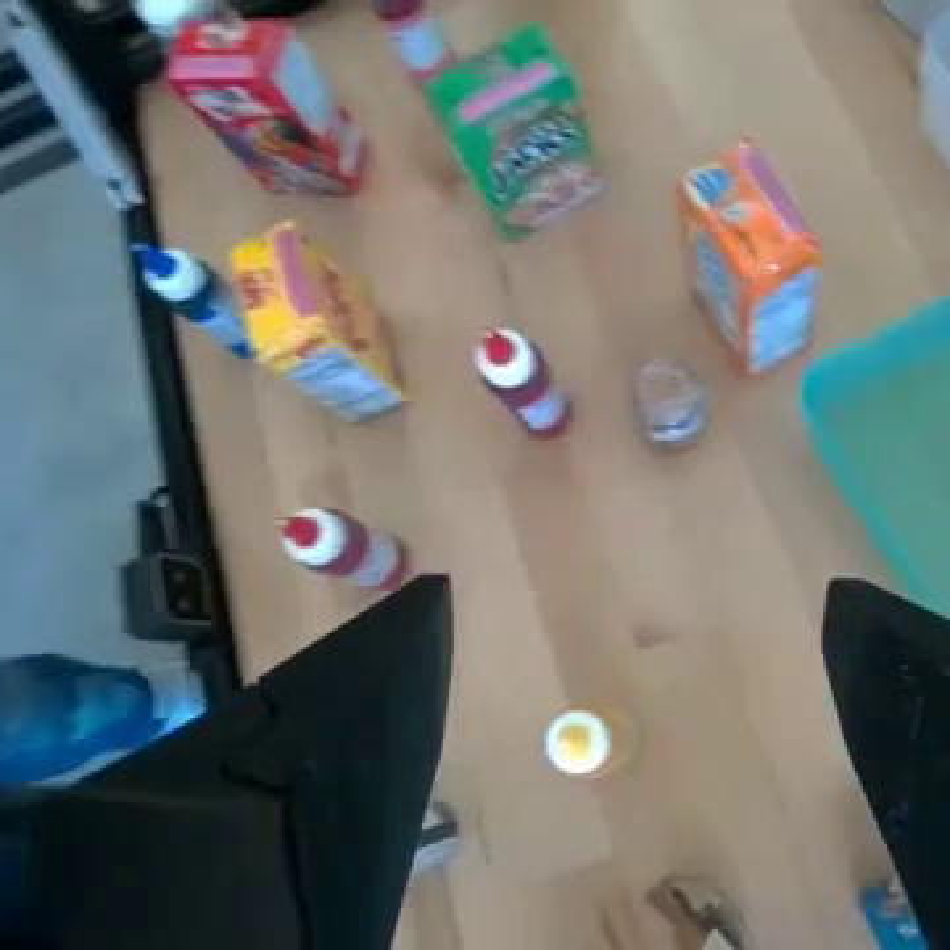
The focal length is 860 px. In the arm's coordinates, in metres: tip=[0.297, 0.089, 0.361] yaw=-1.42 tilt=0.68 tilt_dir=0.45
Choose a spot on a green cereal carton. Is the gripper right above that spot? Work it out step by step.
Green cereal carton: pixel (507, 104)
Where the gripper would land: (750, 695)
Gap right in the picture ≈ -0.105 m
Gap up in the picture ≈ 0.300 m
Picture right, in the arm's axes = (cos(yaw), sin(yaw)) = (cos(-1.42), sin(-1.42)) = (0.150, -0.989)
Picture up, in the arm's axes = (-sin(yaw), cos(yaw)) = (0.989, 0.150)
Move = gap right × picture right + gap up × picture up = -0.105 × (0.150, -0.989) + 0.300 × (0.989, 0.150) = (0.281, 0.149) m
Goal = tip + move = (0.297, 0.089) + (0.281, 0.149) = (0.578, 0.238) m
Distance to move = √(0.281² + 0.149²) = 0.318 m
Lined up (within 0.02 m)? 0.318 ≥ 0.02, so no
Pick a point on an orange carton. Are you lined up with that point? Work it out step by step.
Orange carton: pixel (756, 249)
Where the gripper would land: (750, 695)
Gap right in the picture ≈ 0.018 m
Gap up in the picture ≈ 0.196 m
Picture right, in the arm's axes = (cos(yaw), sin(yaw)) = (cos(-1.42), sin(-1.42)) = (0.150, -0.989)
Picture up, in the arm's axes = (-sin(yaw), cos(yaw)) = (0.989, 0.150)
Move = gap right × picture right + gap up × picture up = 0.018 × (0.150, -0.989) + 0.196 × (0.989, 0.150) = (0.197, 0.012) m
Goal = tip + move = (0.297, 0.089) + (0.197, 0.012) = (0.494, 0.101) m
Distance to move = √(0.197² + 0.012²) = 0.197 m
Lined up (within 0.02 m)? 0.197 ≥ 0.02, so no
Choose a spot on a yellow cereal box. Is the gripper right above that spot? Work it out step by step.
Yellow cereal box: pixel (315, 325)
Where the gripper would land: (750, 695)
Gap right in the picture ≈ -0.204 m
Gap up in the picture ≈ 0.181 m
Picture right, in the arm's axes = (cos(yaw), sin(yaw)) = (cos(-1.42), sin(-1.42)) = (0.150, -0.989)
Picture up, in the arm's axes = (-sin(yaw), cos(yaw)) = (0.989, 0.150)
Move = gap right × picture right + gap up × picture up = -0.204 × (0.150, -0.989) + 0.181 × (0.989, 0.150) = (0.148, 0.229) m
Goal = tip + move = (0.297, 0.089) + (0.148, 0.229) = (0.445, 0.318) m
Distance to move = √(0.148² + 0.229²) = 0.273 m
Lined up (within 0.02 m)? 0.273 ≥ 0.02, so no
